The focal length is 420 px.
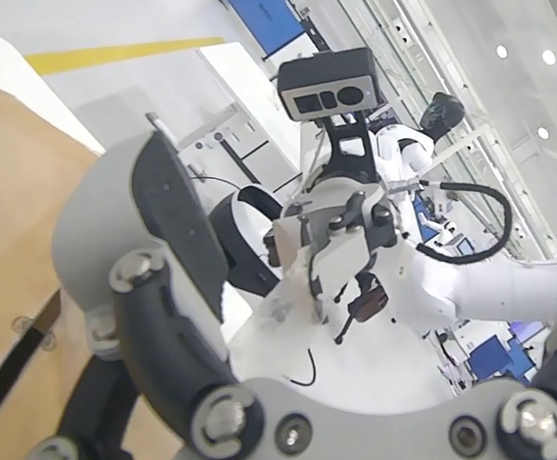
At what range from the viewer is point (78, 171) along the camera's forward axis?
31.2cm

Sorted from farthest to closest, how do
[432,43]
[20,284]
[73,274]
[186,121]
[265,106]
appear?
[432,43] → [186,121] → [265,106] → [20,284] → [73,274]

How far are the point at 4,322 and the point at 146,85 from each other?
2733mm

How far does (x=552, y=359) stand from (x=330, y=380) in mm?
2717

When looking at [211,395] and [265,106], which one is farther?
[265,106]

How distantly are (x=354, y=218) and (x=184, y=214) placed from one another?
0.183m

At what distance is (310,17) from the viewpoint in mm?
6214

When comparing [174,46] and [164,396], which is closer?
[164,396]

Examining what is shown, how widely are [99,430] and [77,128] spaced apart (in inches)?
26.30

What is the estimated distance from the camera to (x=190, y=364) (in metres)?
0.078

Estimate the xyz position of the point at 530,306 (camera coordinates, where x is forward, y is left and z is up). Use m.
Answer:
(0.544, -0.346, -0.115)

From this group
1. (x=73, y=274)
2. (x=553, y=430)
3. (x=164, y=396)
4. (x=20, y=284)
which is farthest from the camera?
(x=20, y=284)

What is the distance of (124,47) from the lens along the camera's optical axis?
2688 mm

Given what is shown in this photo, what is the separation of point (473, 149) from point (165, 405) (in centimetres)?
678.2

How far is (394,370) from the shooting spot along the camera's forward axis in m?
3.694

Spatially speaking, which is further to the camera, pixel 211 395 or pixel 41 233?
pixel 41 233

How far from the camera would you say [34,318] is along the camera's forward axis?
0.226m

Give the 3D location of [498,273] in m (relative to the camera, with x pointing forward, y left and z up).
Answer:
(0.564, -0.311, -0.070)

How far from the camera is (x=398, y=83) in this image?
6.181 metres

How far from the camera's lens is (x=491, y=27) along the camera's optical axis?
17.417 feet

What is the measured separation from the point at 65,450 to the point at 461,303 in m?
0.574

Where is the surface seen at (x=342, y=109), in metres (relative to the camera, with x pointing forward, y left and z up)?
(0.277, -0.043, 0.082)

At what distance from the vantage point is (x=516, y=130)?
591.8 cm
